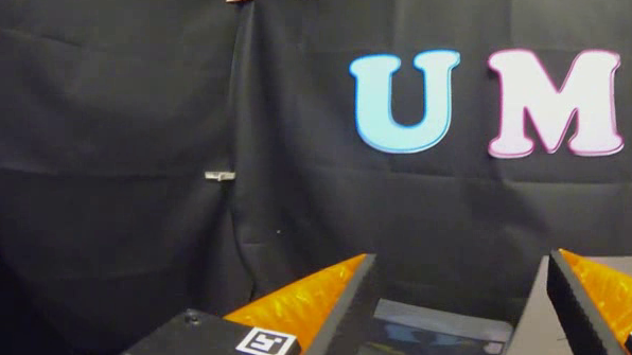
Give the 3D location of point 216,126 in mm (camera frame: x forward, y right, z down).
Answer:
(1238, -374, -188)

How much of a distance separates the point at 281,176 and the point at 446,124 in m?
0.609

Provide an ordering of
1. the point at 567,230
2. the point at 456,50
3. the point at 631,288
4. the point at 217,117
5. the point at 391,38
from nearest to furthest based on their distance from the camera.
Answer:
the point at 631,288, the point at 567,230, the point at 456,50, the point at 391,38, the point at 217,117

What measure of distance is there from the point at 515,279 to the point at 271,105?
995mm

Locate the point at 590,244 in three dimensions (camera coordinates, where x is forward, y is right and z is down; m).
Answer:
(0.679, 0.667, 0.238)

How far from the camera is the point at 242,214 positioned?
1.293m

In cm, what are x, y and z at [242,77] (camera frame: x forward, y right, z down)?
(123.0, -29.4, -39.2)

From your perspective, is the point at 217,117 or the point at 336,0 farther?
the point at 217,117

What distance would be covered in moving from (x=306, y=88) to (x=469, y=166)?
599mm

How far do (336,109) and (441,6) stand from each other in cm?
48.1

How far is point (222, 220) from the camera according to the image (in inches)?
50.46

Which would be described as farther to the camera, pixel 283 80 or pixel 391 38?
pixel 283 80

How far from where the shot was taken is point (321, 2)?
1.059 meters

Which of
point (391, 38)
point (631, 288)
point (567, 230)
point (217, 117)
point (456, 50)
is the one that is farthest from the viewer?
point (217, 117)

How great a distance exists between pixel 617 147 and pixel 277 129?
1.049 meters

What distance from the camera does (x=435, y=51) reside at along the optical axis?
862 mm

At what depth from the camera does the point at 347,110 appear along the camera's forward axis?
1.049m

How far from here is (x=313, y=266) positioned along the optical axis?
3.991 feet

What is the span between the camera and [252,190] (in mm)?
1277

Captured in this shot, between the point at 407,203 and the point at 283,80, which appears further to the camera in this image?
the point at 283,80

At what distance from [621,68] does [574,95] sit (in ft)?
0.533

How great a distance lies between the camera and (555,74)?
0.679 meters

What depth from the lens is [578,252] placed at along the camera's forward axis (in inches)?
27.55
